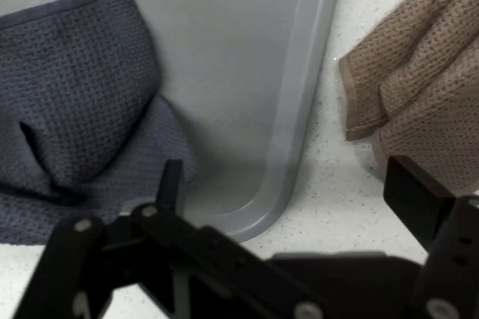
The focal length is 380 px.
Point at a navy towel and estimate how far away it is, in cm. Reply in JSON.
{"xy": [67, 62], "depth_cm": 23.0}
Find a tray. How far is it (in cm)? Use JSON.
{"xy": [237, 52], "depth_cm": 26.4}
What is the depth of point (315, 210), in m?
0.32
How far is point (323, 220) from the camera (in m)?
0.32
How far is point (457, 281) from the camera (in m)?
0.08
